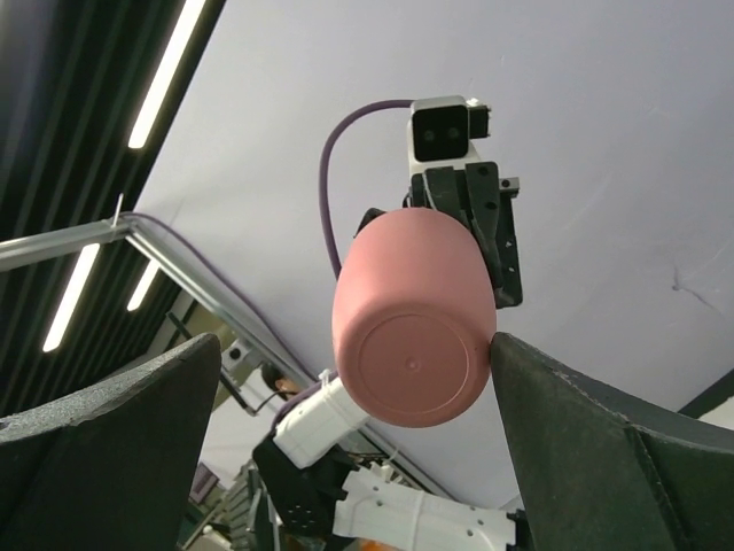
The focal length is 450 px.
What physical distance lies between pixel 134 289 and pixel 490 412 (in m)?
3.510

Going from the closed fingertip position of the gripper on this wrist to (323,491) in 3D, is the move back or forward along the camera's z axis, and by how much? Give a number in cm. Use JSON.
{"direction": "forward", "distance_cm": 34.9}

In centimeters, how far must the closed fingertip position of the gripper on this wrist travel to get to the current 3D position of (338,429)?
36.8

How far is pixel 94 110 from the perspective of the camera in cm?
218.3

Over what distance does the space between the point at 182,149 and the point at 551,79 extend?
634mm

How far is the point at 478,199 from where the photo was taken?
0.294m

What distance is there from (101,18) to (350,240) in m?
1.948

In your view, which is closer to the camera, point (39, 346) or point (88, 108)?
point (88, 108)

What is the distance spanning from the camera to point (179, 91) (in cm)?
253.6

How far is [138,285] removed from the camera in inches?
141.47

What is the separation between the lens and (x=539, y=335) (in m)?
0.724

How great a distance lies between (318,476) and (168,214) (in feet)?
2.025

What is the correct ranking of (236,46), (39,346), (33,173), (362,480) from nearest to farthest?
(362,480) < (236,46) < (33,173) < (39,346)

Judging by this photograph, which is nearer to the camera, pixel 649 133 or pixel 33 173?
pixel 649 133

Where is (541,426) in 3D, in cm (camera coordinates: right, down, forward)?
(4.2, 3.6, 10.8)

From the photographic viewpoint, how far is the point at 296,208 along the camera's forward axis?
78.8cm

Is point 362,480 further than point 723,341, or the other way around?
point 723,341

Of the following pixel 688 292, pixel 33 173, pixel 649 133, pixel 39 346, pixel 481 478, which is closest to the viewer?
pixel 649 133

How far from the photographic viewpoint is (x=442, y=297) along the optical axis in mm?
144

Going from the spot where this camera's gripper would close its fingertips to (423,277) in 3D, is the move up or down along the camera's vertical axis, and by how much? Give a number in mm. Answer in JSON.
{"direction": "up", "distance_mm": 21}

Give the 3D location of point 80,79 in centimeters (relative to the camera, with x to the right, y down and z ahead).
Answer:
(-130.2, -90.8, 202.2)

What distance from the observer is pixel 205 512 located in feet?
11.659

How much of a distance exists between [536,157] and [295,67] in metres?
0.400

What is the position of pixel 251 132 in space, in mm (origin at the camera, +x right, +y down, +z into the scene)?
(-199, -253, 774)

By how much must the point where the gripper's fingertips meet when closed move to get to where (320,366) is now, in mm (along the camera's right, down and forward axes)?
(-86, 149, 721)

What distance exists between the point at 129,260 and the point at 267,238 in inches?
118.91

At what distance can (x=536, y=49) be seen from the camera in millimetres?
604
